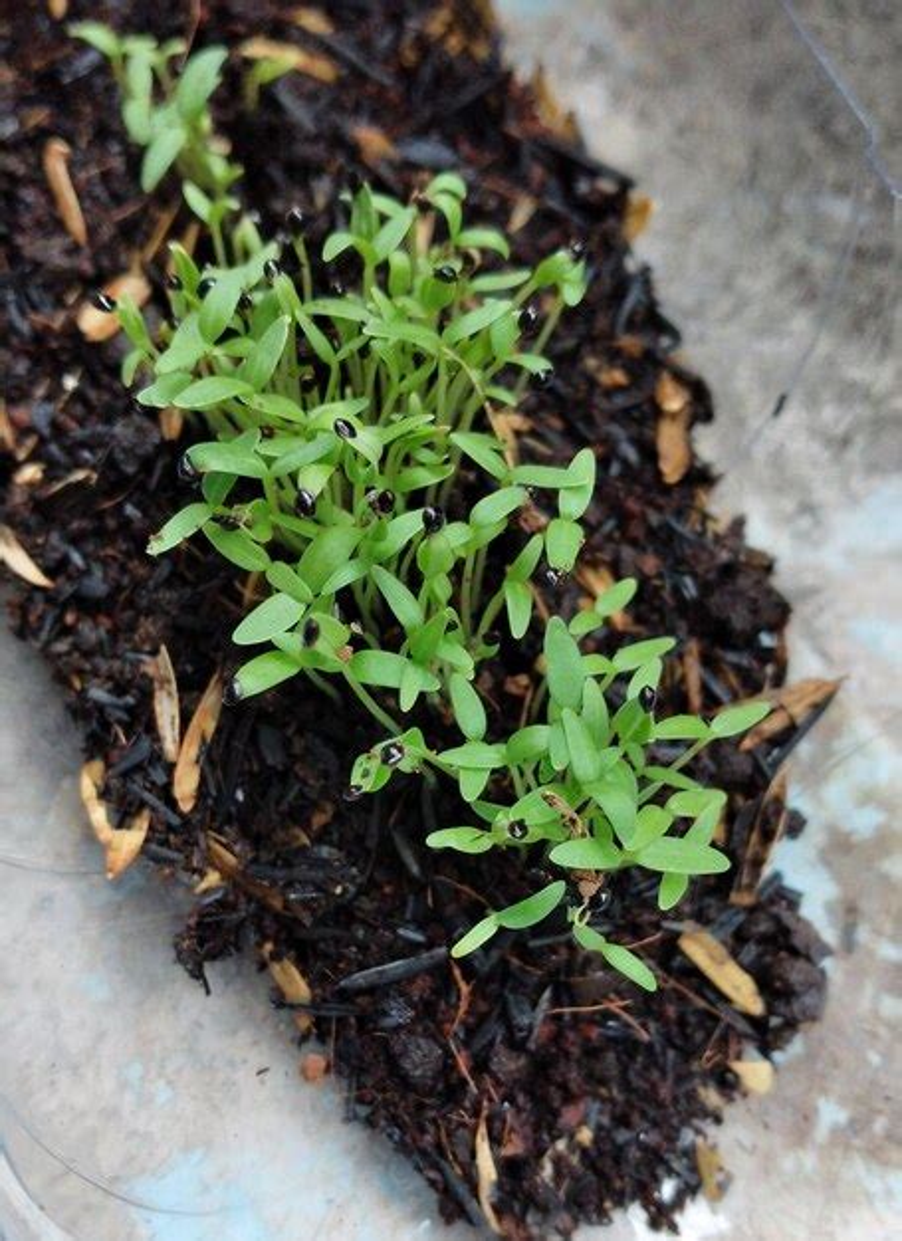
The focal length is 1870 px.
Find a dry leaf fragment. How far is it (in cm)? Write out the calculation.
Position in the image: (195, 744)
Edge pixels: (179, 807), (217, 673)
Size in pixels = √((217 − 179)² + (807 − 673)²) = 139 px
Physical size ≈ 1.6 cm
Depth = focal length × physical size ÷ size in pixels = 1870 × 1.6 ÷ 139 = 21.5 cm
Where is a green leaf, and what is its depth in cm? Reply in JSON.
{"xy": [682, 857], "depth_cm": 19.1}
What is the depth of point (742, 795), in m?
0.226
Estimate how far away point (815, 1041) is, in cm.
22.0
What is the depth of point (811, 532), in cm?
23.9
